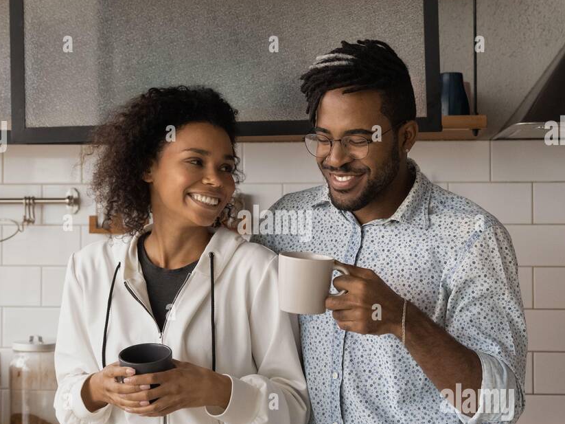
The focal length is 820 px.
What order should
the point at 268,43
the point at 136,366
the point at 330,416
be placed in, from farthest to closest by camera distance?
the point at 268,43
the point at 330,416
the point at 136,366

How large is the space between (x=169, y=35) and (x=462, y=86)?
0.76m

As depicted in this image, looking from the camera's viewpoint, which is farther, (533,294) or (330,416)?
(533,294)

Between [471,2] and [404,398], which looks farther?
[471,2]

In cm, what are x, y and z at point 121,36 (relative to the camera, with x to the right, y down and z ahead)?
(-41, -44, 210)

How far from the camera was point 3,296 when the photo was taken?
7.87 ft

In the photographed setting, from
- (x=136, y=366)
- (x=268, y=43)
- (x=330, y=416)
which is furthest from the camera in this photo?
(x=268, y=43)

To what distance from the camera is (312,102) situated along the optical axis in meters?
1.51

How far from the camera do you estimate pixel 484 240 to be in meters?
1.41

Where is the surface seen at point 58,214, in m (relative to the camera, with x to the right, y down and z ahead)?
(-0.65, 0.01, 2.40)

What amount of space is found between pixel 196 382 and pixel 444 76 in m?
1.19

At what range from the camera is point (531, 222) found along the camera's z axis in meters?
2.30

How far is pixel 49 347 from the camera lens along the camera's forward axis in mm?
2235

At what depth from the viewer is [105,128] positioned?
1.68m

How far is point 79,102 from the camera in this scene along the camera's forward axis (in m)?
2.11

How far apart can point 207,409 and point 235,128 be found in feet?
1.78

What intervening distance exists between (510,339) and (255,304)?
45 cm

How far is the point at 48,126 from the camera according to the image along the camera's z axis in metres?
2.12

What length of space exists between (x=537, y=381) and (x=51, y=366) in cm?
136

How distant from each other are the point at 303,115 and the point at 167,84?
0.36 metres

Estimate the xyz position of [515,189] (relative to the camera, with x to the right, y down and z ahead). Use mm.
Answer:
(653, -63, 2306)

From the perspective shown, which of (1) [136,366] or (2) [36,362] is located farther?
(2) [36,362]

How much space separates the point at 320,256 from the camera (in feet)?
4.24
